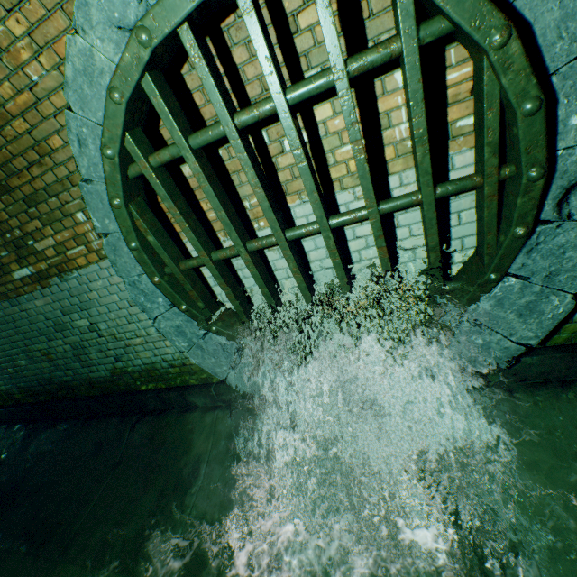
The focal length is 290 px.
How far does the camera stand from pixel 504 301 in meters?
1.85

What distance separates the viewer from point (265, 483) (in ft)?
8.26

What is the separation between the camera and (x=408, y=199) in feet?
5.44

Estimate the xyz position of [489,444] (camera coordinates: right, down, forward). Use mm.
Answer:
(1465, 1131, 2098)

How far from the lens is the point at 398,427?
2.39 m

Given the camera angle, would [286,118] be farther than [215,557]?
No

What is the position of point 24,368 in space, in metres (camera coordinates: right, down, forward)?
(-3.74, 1.13, 4.09)

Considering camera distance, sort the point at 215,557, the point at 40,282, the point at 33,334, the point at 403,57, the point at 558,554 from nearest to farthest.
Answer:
the point at 403,57, the point at 558,554, the point at 215,557, the point at 40,282, the point at 33,334

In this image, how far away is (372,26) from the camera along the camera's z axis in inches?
62.5

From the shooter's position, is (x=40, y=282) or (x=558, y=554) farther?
(x=40, y=282)

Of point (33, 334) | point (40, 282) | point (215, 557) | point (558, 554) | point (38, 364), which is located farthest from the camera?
point (38, 364)

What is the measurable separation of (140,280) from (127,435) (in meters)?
2.19

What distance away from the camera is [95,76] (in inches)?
67.4

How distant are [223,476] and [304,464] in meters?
0.82

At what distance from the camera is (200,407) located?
10.9 ft

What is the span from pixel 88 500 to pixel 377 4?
4.80 meters

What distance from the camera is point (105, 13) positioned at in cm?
152

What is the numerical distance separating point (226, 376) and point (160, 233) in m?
1.43

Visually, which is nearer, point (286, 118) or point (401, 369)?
point (286, 118)

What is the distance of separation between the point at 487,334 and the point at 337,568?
72.4 inches

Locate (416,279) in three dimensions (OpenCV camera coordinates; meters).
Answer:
(0.98, -0.07, 2.22)

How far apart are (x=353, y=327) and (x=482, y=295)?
100 centimetres

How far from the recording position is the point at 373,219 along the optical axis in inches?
67.9
